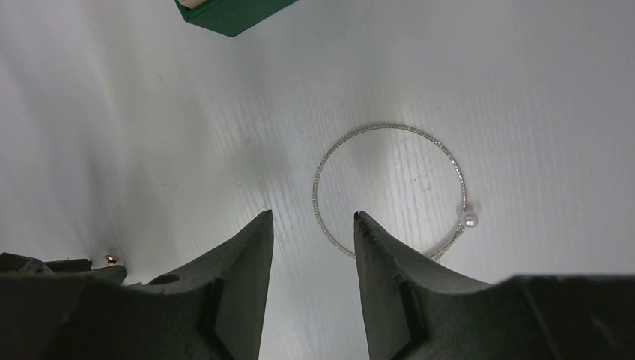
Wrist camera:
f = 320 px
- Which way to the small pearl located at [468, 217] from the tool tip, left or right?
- My answer: right.
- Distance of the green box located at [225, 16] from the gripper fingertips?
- Roughly 0.115 m.
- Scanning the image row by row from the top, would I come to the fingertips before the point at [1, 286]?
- Yes.
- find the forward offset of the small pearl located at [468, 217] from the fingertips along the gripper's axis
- About 0.038 m, forward only.
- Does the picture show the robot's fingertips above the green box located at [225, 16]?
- No.
